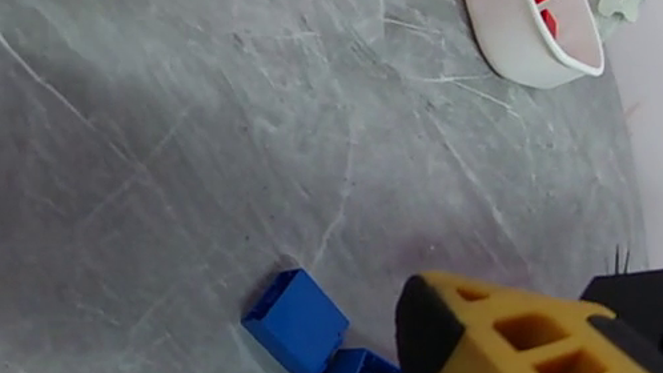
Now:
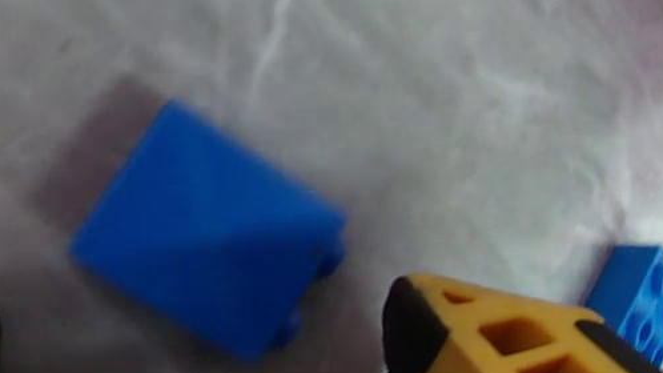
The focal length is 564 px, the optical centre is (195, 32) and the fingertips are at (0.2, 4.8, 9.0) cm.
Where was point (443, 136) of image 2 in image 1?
[376, 302]
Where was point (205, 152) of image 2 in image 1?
[310, 290]
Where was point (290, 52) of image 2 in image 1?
[326, 256]
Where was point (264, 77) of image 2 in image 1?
[316, 265]
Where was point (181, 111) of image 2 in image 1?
[304, 273]
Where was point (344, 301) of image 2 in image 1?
[344, 360]
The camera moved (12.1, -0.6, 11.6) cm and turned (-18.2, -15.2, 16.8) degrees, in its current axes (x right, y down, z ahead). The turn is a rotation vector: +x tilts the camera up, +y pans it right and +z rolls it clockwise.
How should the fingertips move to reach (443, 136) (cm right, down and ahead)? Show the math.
In image 1: (376, 302)
Lens distortion: too large to triangulate
Estimated depth ~ 11.5 cm
Right of the camera ~ 5.6 cm
Down from the camera ~ 2.3 cm
Offset = (right, down, depth) - fingertips = (5.6, 2.3, 11.5) - (0.2, 4.8, 9.0) = (5.4, -2.5, 2.5) cm
Between the fingers? no
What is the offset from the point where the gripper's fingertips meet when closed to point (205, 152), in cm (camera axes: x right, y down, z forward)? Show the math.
In image 1: (310, 290)
Lens distortion: too large to triangulate
Estimated depth ~ 9.2 cm
Right of the camera = (x - centre x) * depth / focal length = (205 - 195) * 9.2 / 564 = 0.2 cm
Down from the camera = (y - centre y) * depth / focal length = (152 - 32) * 9.2 / 564 = 2.0 cm
Offset = (right, down, depth) - fingertips = (0.2, 2.0, 9.2) - (0.2, 4.8, 9.0) = (0.0, -2.8, 0.2) cm
Between the fingers? no
